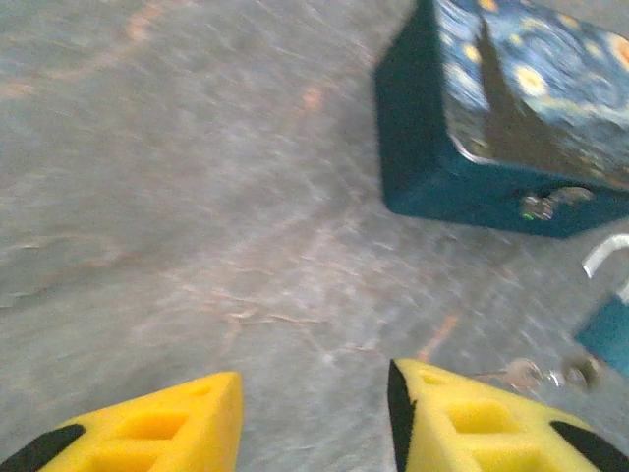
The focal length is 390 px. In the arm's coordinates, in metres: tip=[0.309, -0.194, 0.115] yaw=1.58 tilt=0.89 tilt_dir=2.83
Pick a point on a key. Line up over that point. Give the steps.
Key: pixel (521, 374)
Spot straight below the gripper: (239, 384)
Error right in the picture ≈ 0.175 m
Error up in the picture ≈ 0.005 m
Picture right, in the arm's axes = (cos(yaw), sin(yaw)) = (cos(1.58), sin(1.58)) = (-0.009, 1.000)
Picture up, in the arm's axes = (-sin(yaw), cos(yaw)) = (-1.000, -0.009)
Move = error right × picture right + error up × picture up = 0.175 × (-0.009, 1.000) + 0.005 × (-1.000, -0.009) = (-0.007, 0.175) m
Goal = tip + move = (0.309, -0.194) + (-0.007, 0.175) = (0.302, -0.019) m
Length of the move = √((-0.007)² + 0.175²) = 0.175 m
Lined up before moving (within 0.02 m)? 0.175 ≥ 0.02, so no
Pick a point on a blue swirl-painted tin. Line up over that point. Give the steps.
Blue swirl-painted tin: pixel (503, 93)
Spot straight below the gripper: (239, 384)
Error right in the picture ≈ 0.117 m
Error up in the picture ≈ 0.143 m
Picture right, in the arm's axes = (cos(yaw), sin(yaw)) = (cos(1.58), sin(1.58)) = (-0.009, 1.000)
Picture up, in the arm's axes = (-sin(yaw), cos(yaw)) = (-1.000, -0.009)
Move = error right × picture right + error up × picture up = 0.117 × (-0.009, 1.000) + 0.143 × (-1.000, -0.009) = (-0.144, 0.116) m
Goal = tip + move = (0.309, -0.194) + (-0.144, 0.116) = (0.165, -0.078) m
Length of the move = √((-0.144)² + 0.116²) = 0.185 m
Lined up before moving (within 0.02 m)? 0.185 ≥ 0.02, so no
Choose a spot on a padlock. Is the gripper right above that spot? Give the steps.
Padlock: pixel (603, 336)
Spot straight below the gripper: (239, 384)
Error right in the picture ≈ 0.131 m
Error up in the picture ≈ 0.017 m
Picture right, in the arm's axes = (cos(yaw), sin(yaw)) = (cos(1.58), sin(1.58)) = (-0.009, 1.000)
Picture up, in the arm's axes = (-sin(yaw), cos(yaw)) = (-1.000, -0.009)
Move = error right × picture right + error up × picture up = 0.131 × (-0.009, 1.000) + 0.017 × (-1.000, -0.009) = (-0.018, 0.131) m
Goal = tip + move = (0.309, -0.194) + (-0.018, 0.131) = (0.291, -0.063) m
Length of the move = √((-0.018)² + 0.131²) = 0.132 m
Lined up (within 0.02 m)? 0.132 ≥ 0.02, so no
